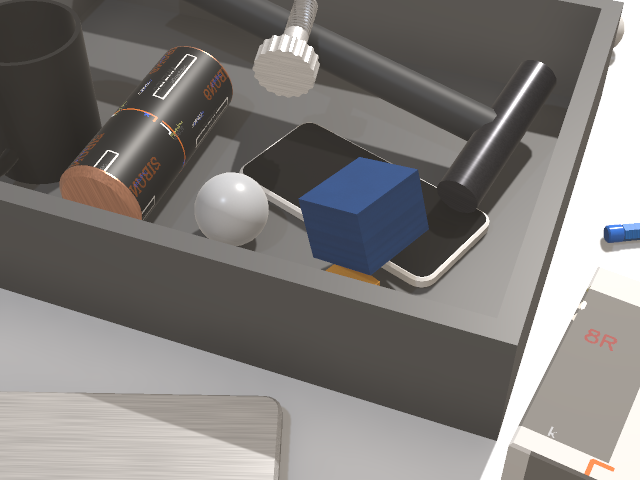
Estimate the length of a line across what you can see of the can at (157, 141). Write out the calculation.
Physical span: about 5.1 cm
Opposite edges: (116, 111), (186, 162)
Span in the image = sqrt((186 - 116)^2 + (162 - 111)^2) = 87 px
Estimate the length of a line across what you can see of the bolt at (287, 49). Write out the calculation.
Physical span: about 3.2 cm
Opposite edges: (259, 49), (313, 49)
Span in the image = 313 - 259 = 54 px
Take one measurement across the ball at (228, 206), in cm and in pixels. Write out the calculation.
Physical span: about 4.2 cm
Opposite edges: (196, 198), (267, 217)
Span in the image = sqrt((267 - 196)^2 + (217 - 198)^2) = 73 px
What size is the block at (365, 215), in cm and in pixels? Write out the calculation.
Physical span: about 7.1 cm
Opposite edges: (312, 252), (419, 178)
Span in the image = sqrt((419 - 312)^2 + (252 - 178)^2) = 130 px
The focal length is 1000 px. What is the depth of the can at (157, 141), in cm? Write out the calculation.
Distance from the camera = focal length * physical span / span in the image = 1000 * 5.1 / 87 = 58.6 cm
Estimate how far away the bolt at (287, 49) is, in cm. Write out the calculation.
Distance from the camera = focal length * physical span / span in the image = 1000 * 3.2 / 54 = 59.3 cm
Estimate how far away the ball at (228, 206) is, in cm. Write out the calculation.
Distance from the camera = focal length * physical span / span in the image = 1000 * 4.2 / 73 = 57.5 cm
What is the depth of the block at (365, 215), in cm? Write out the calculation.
Distance from the camera = focal length * physical span / span in the image = 1000 * 7.1 / 130 = 54.6 cm
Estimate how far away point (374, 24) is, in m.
0.706
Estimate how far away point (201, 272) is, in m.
0.490
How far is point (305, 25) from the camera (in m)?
0.614
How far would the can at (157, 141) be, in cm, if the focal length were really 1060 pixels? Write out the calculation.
Distance from the camera = focal length * physical span / span in the image = 1060 * 5.1 / 87 = 62.1 cm
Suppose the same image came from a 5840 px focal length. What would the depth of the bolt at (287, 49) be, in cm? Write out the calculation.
Distance from the camera = focal length * physical span / span in the image = 5840 * 3.2 / 54 = 346.1 cm
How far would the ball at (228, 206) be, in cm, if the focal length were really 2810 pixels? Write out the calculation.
Distance from the camera = focal length * physical span / span in the image = 2810 * 4.2 / 73 = 161.7 cm
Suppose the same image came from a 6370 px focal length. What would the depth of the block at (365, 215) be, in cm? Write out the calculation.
Distance from the camera = focal length * physical span / span in the image = 6370 * 7.1 / 130 = 347.9 cm
